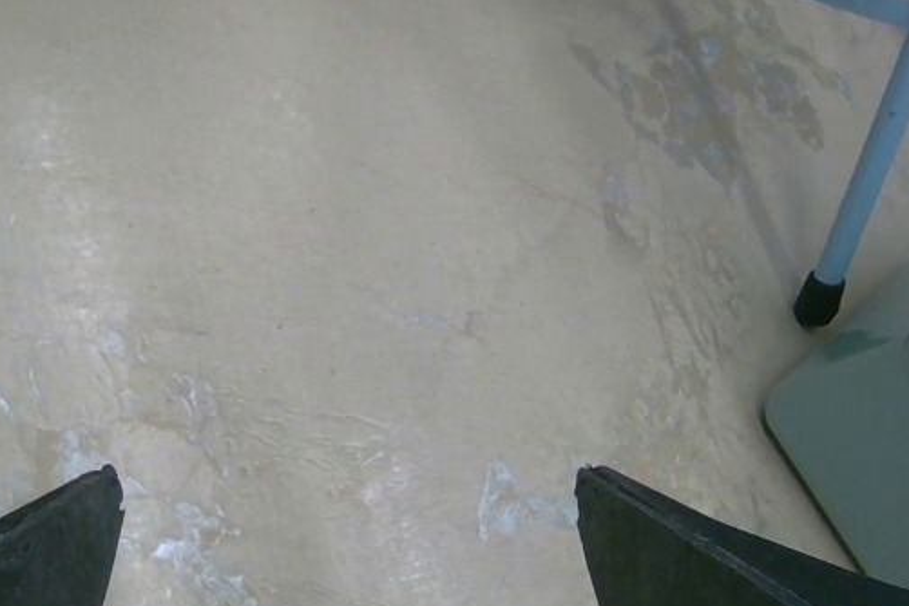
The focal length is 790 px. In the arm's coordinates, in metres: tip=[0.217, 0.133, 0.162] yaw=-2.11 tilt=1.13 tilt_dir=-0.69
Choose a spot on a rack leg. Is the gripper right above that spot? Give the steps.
Rack leg: pixel (817, 303)
Where the gripper would land: (214, 544)
Gap right in the picture ≈ 0.297 m
Gap up in the picture ≈ 0.119 m
Picture right, in the arm's axes = (cos(yaw), sin(yaw)) = (cos(-2.11), sin(-2.11)) = (-0.513, -0.858)
Picture up, in the arm's axes = (-sin(yaw), cos(yaw)) = (0.858, -0.513)
Move = gap right × picture right + gap up × picture up = 0.297 × (-0.513, -0.858) + 0.119 × (0.858, -0.513) = (-0.050, -0.316) m
Goal = tip + move = (0.217, 0.133) + (-0.050, -0.316) = (0.167, -0.183) m
Length of the move = √((-0.050)² + (-0.316)²) = 0.320 m
Lined up (within 0.02 m)? 0.320 ≥ 0.02, so no
